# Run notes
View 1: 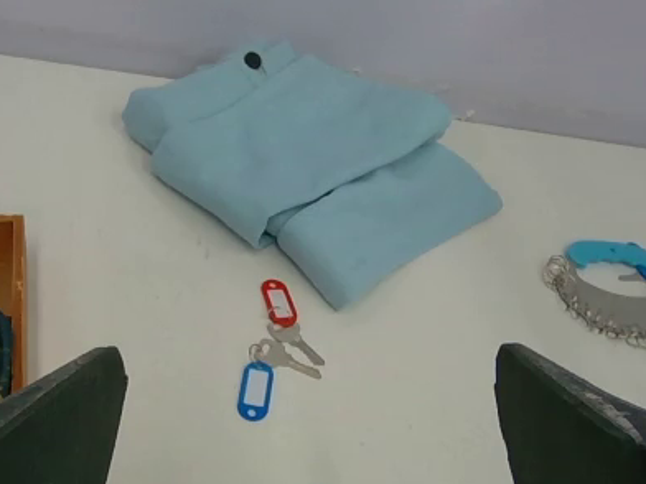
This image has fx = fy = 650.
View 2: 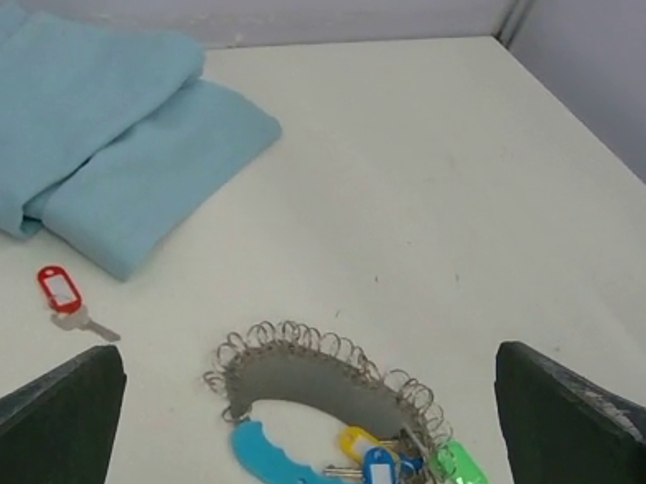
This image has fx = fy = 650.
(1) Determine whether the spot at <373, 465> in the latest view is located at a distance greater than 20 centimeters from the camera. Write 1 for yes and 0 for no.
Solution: 1
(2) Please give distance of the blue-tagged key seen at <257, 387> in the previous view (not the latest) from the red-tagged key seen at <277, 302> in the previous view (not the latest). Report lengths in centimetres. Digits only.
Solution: 8.2
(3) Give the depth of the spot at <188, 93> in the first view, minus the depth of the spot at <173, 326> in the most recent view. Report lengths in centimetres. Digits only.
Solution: 10.7
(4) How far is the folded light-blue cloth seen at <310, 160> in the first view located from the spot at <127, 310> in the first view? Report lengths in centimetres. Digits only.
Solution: 21.1
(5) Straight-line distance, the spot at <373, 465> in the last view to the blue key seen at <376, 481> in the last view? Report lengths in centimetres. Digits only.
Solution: 1.1
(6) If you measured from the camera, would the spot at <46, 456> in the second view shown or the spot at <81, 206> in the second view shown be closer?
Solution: spot at <46, 456> in the second view shown
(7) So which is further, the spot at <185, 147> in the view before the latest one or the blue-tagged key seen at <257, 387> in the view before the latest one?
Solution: spot at <185, 147> in the view before the latest one
